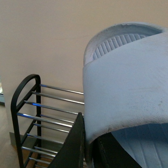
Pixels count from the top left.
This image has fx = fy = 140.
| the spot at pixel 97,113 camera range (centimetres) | 7.5 |
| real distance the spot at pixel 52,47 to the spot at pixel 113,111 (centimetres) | 42.5 |
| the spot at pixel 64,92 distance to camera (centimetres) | 52.5 |
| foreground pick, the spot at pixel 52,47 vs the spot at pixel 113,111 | spot at pixel 113,111 |
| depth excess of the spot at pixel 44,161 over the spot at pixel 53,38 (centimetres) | 18.7 |
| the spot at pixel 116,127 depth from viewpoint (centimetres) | 6.6 |
